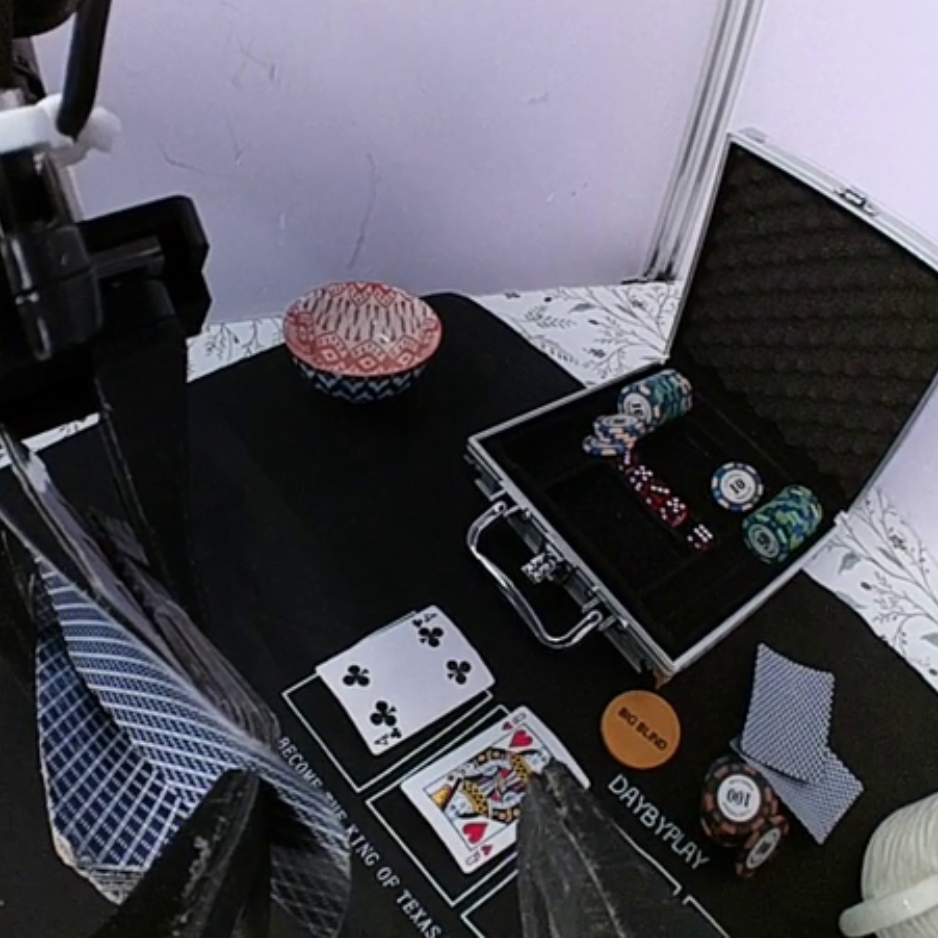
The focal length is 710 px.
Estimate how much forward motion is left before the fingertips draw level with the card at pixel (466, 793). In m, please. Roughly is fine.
0.16
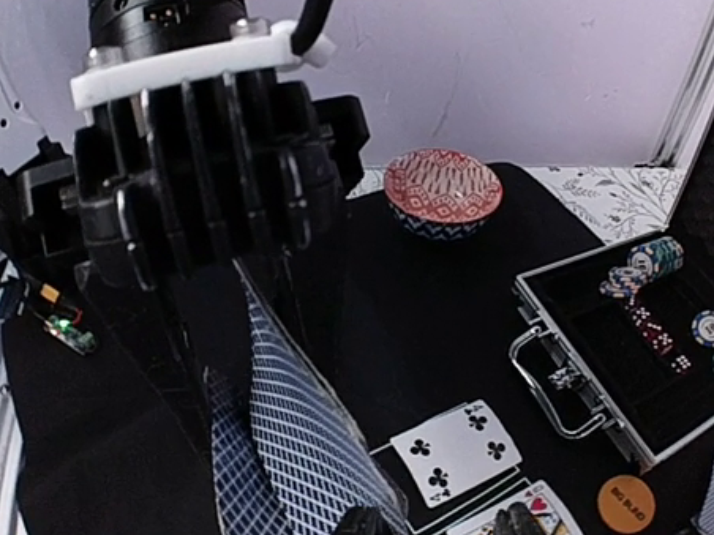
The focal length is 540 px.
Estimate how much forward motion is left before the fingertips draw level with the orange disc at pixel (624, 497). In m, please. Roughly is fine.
0.19
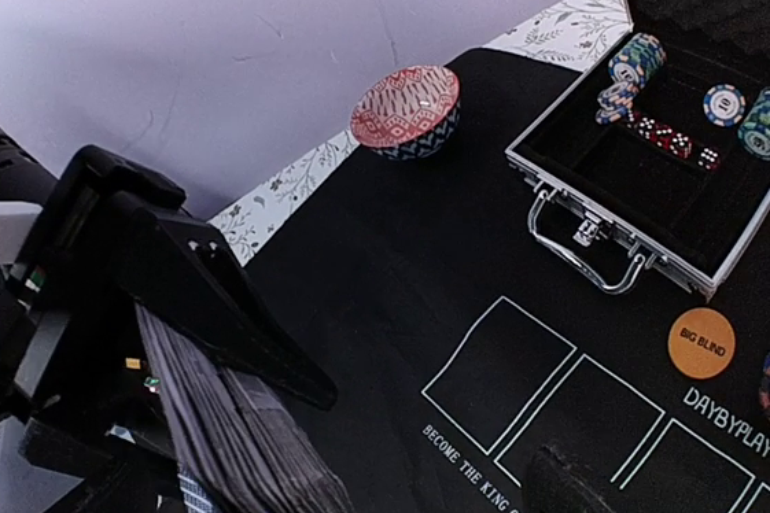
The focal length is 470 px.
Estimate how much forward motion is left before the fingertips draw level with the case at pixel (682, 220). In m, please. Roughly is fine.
0.18
